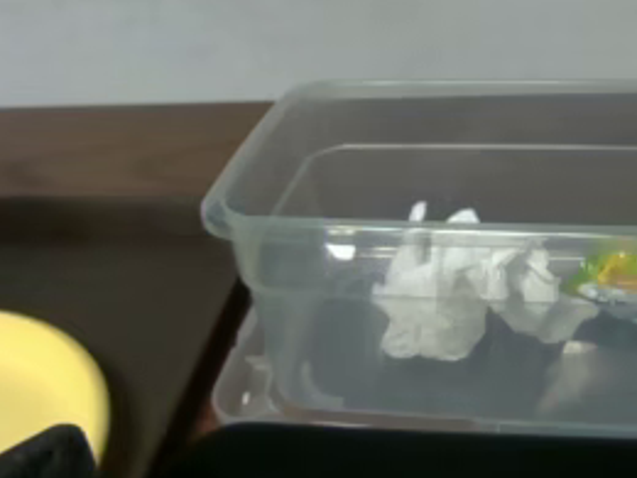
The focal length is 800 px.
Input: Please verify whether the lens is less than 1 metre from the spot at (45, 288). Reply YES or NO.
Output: YES
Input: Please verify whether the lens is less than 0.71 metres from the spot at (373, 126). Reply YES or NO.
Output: YES
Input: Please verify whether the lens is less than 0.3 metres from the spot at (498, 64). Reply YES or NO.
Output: NO
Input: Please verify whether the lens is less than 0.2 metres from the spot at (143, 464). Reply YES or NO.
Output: NO
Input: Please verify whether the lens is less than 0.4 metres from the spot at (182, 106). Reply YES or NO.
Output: NO
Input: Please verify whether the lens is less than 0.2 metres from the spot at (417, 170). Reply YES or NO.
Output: NO
